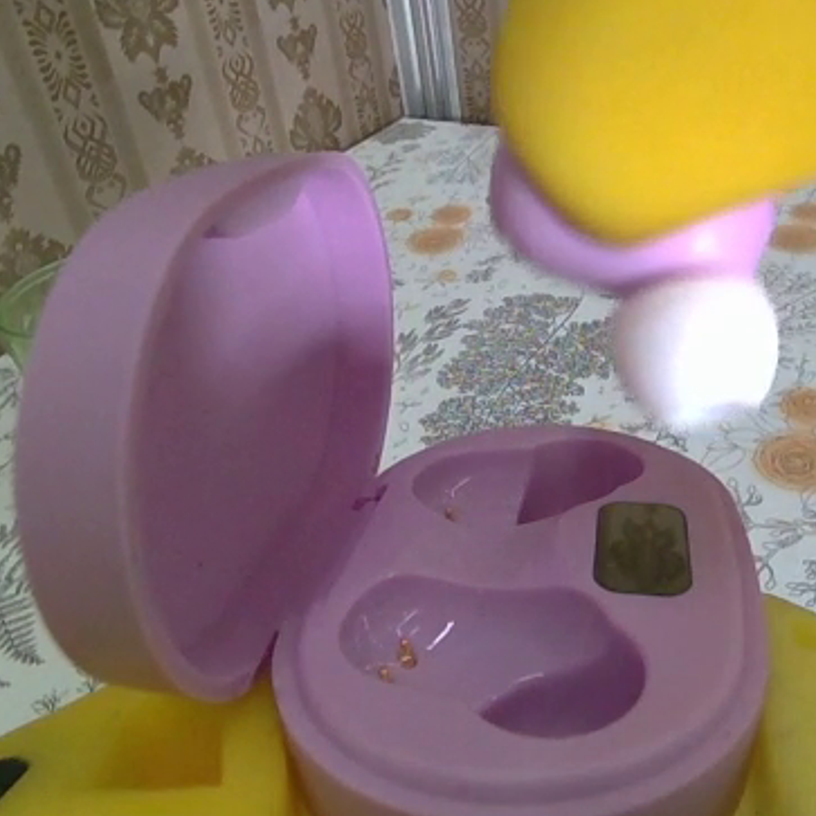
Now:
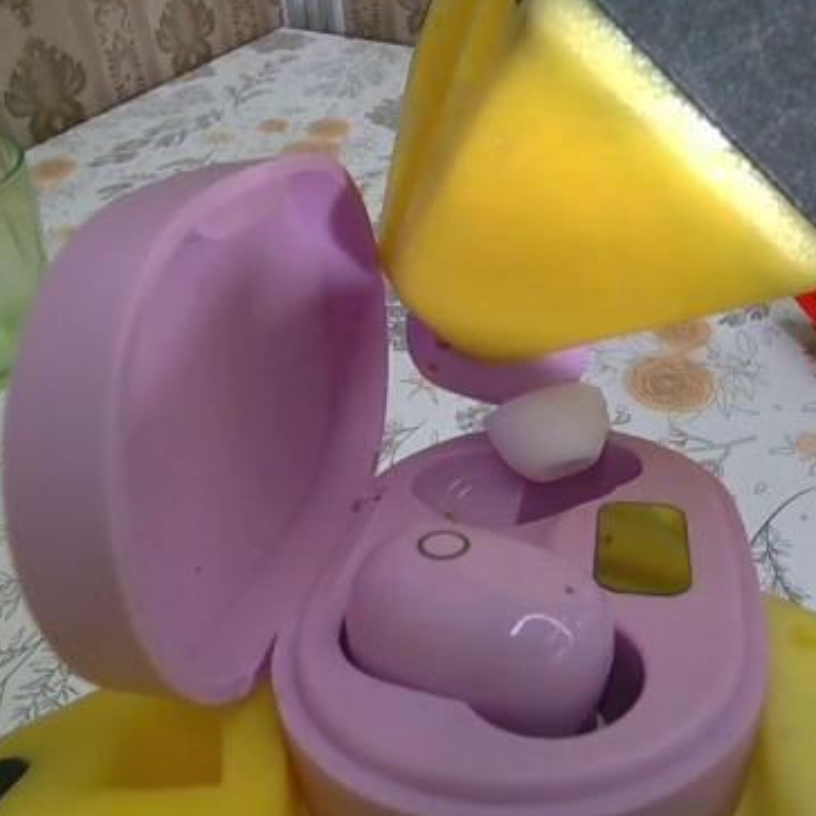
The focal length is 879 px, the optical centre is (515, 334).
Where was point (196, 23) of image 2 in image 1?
[325, 121]
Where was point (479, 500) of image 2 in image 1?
moved
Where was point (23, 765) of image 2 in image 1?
on the gripper
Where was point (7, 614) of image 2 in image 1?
hidden
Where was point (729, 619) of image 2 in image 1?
on the gripper
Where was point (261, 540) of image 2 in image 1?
moved
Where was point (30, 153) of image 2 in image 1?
hidden
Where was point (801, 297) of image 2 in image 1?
out of view
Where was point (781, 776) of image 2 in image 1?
on the gripper
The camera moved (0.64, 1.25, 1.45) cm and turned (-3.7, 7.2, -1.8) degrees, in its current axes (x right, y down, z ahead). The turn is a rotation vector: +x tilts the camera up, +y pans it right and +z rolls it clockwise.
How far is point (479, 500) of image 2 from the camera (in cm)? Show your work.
In image 1: it moved, so can't triangulate
Depth ≈ 9.4 cm
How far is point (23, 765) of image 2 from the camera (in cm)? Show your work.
In image 1: it moves with the camera, so can't triangulate
Depth ≈ 6.2 cm
